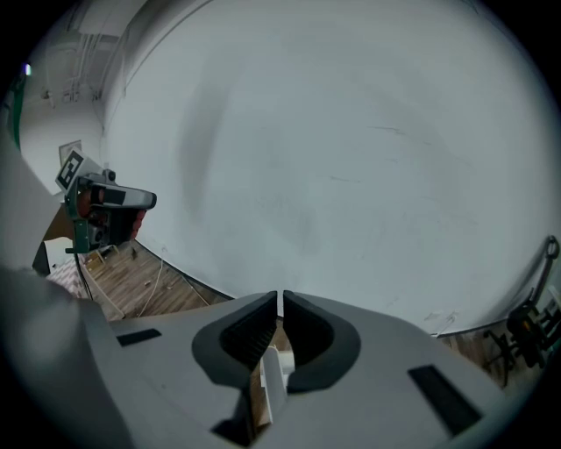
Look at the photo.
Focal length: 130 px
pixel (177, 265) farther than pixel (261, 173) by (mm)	672
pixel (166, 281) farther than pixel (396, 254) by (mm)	707
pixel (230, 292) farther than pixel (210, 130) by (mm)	503
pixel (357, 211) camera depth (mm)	387
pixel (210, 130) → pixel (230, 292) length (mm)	1025
